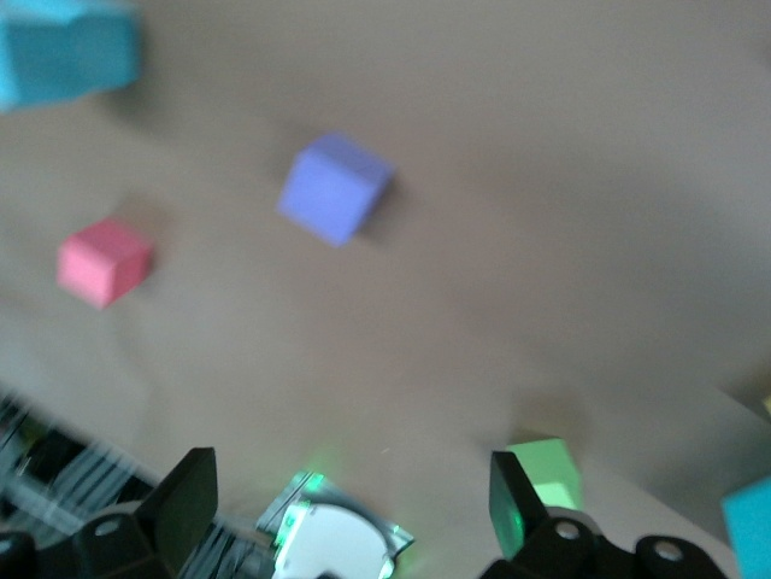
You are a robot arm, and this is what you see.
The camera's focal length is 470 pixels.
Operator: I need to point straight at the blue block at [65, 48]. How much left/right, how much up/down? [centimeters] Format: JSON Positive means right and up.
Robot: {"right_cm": -24.3, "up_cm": 22.7}
